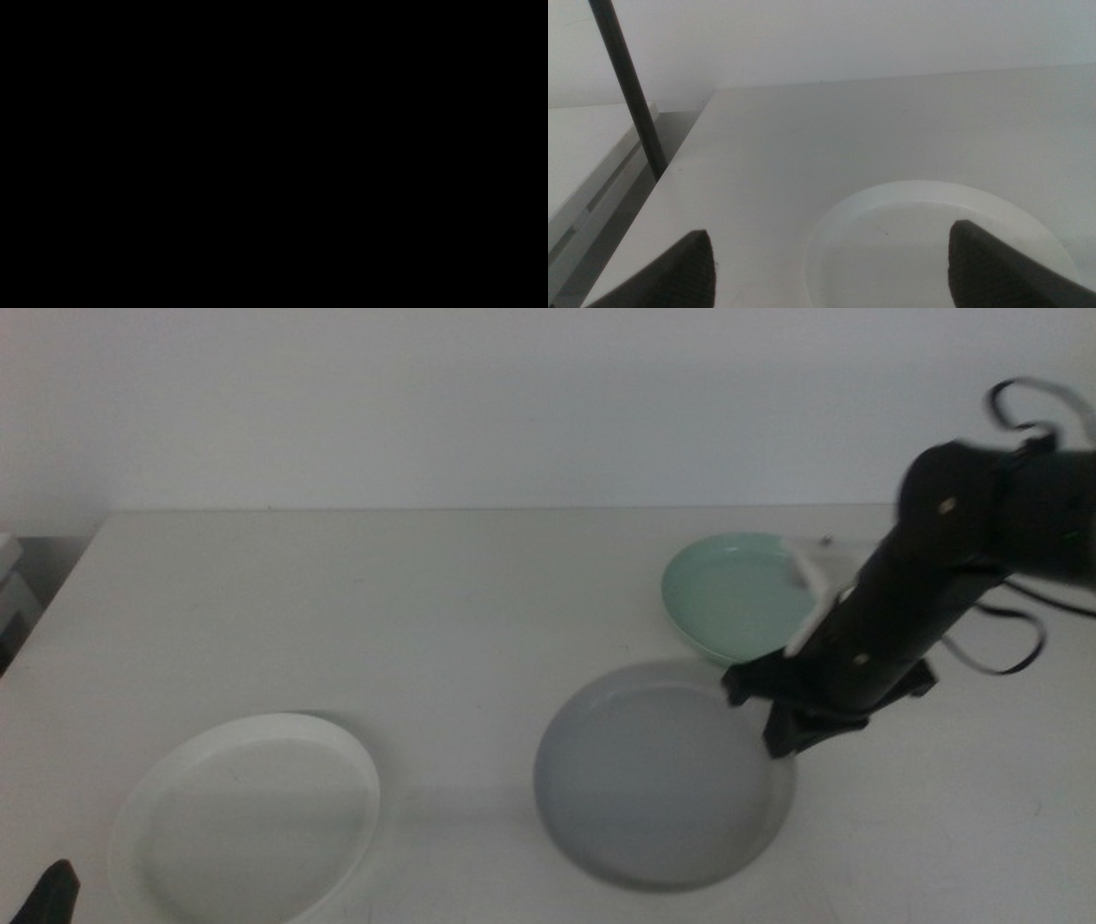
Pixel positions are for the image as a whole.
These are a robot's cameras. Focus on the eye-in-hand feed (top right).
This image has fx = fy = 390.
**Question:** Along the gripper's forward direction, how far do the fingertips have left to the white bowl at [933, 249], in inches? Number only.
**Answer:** 6.2

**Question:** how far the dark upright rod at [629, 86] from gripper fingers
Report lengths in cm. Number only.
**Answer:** 34.9

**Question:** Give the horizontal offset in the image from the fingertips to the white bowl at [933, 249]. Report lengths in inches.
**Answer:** 3.3 right

